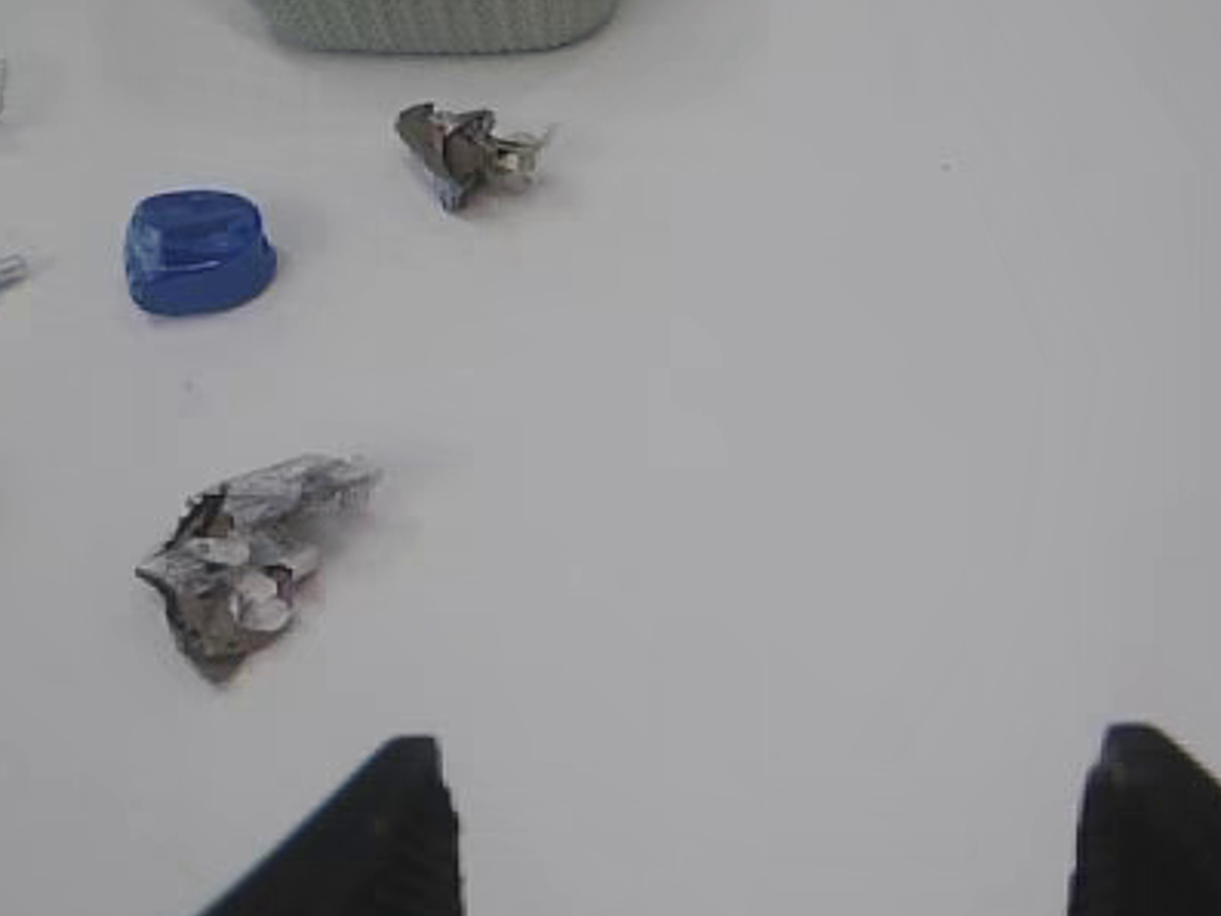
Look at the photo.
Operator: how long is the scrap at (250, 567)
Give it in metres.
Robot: My estimate is 0.06 m.
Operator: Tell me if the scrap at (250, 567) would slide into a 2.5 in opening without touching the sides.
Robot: Yes
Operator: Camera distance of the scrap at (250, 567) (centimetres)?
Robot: Looks like 38 cm.
